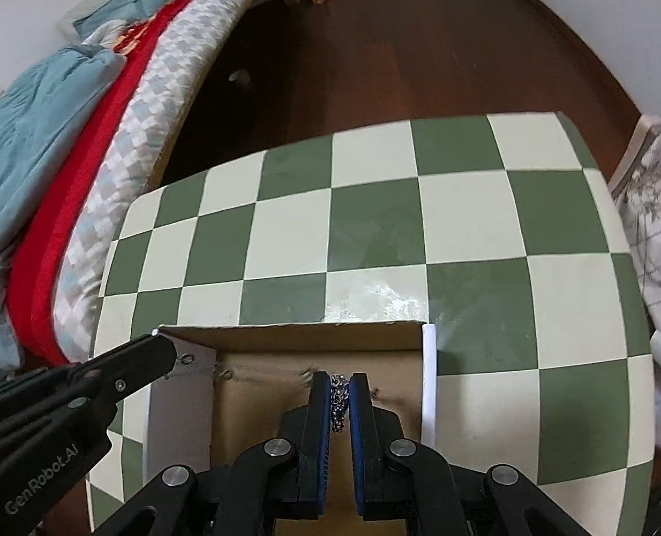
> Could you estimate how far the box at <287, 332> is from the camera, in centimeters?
Its depth is about 18 centimeters.
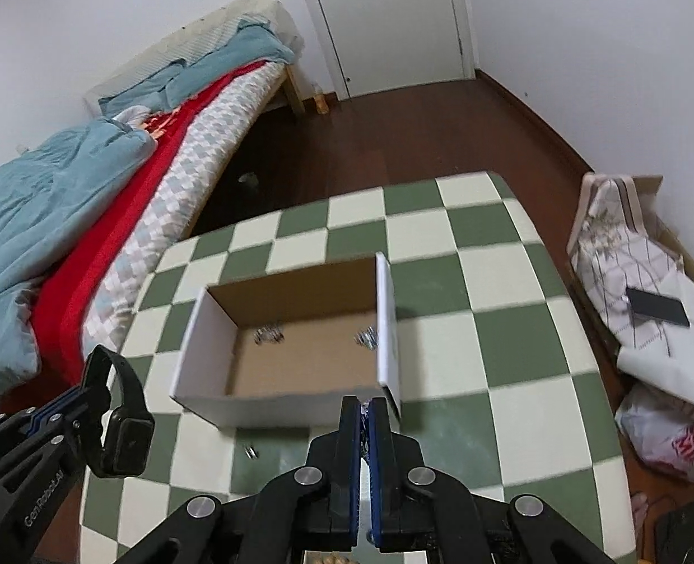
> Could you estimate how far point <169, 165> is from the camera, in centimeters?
Its depth is about 77 centimeters.
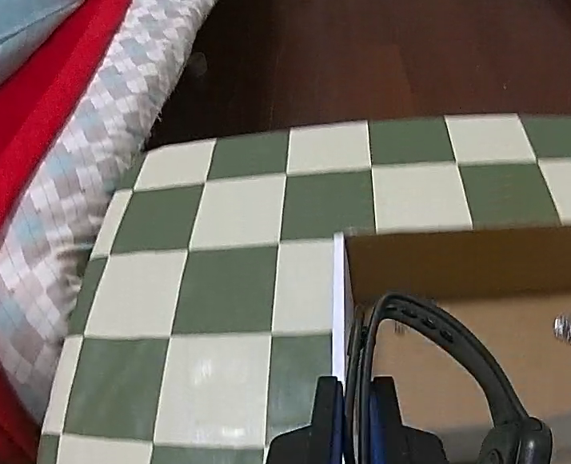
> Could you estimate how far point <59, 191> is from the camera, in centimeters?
Its depth is about 46 centimeters.
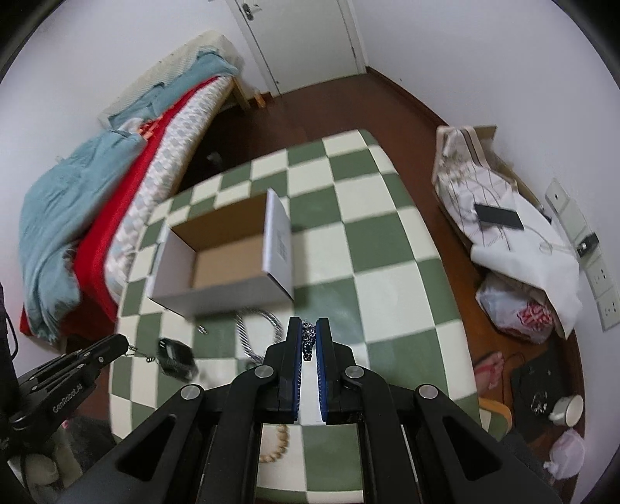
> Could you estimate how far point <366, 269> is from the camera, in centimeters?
Its depth is about 27 centimeters.
